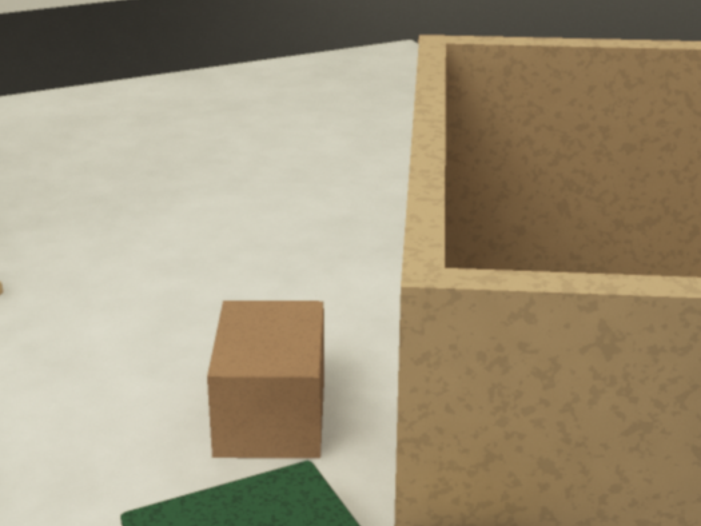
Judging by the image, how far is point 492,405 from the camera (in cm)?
37.0

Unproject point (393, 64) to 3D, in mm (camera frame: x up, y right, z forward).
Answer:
(208, 45, 1254)

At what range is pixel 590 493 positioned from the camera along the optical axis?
0.382m

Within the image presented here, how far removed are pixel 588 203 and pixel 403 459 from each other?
262mm

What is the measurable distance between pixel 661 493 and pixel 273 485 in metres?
0.237

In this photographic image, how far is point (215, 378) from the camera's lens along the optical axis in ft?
2.026

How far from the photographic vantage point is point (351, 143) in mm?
1053

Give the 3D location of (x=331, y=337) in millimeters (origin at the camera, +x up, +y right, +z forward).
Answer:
(-47, -12, 756)

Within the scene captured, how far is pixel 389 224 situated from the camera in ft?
2.966

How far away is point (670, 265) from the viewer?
2.021ft

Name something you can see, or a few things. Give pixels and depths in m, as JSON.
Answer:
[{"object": "box", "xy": [267, 379], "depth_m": 0.618}]

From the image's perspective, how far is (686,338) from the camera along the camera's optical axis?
35.4cm

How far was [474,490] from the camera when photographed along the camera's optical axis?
38.5 centimetres
